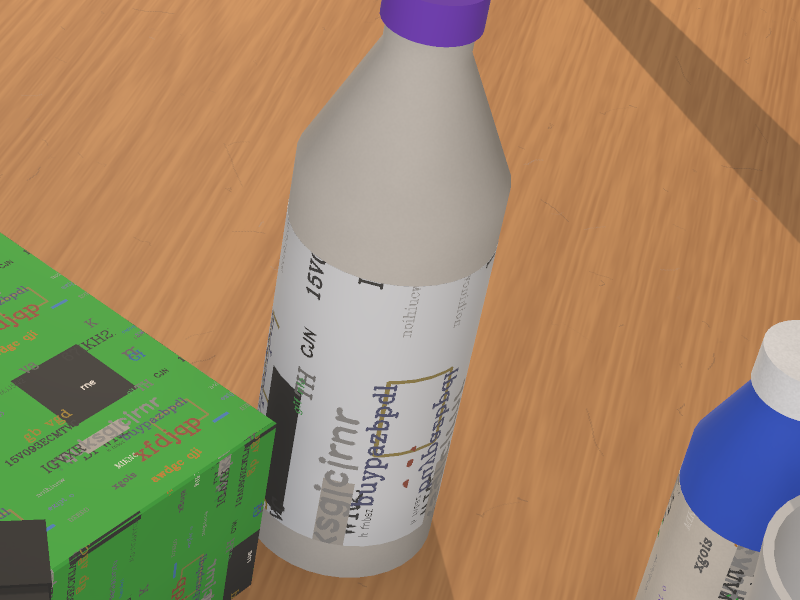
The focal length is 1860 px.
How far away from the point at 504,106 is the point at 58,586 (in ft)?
1.381

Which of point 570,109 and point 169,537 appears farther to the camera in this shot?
point 570,109

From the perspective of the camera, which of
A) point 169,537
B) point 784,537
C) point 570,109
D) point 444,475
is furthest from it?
point 570,109

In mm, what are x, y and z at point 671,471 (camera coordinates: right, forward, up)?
(100, 683, -63)

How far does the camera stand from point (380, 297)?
54.3 cm

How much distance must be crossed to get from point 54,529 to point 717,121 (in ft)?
1.546

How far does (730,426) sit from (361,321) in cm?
11.2

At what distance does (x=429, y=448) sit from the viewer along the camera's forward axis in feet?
1.943

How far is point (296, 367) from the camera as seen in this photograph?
572mm

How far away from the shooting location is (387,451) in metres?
0.582

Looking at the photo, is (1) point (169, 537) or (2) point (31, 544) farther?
(1) point (169, 537)

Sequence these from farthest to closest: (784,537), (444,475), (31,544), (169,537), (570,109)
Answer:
(570,109) → (444,475) → (169,537) → (784,537) → (31,544)

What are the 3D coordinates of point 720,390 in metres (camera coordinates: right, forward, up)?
(0.125, 0.725, -0.035)

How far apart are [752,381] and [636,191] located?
0.306 metres

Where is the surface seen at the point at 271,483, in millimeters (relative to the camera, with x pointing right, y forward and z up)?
(-42, 606, -60)

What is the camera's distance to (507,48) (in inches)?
35.79

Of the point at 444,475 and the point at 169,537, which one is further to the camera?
the point at 444,475

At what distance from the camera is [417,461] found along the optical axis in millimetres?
592

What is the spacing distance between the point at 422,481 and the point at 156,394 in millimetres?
95

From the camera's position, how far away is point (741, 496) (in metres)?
0.531

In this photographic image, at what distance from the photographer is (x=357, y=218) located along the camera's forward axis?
1.736ft

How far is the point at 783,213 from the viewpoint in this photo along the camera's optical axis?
2.730 ft

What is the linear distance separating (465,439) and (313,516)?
0.315ft
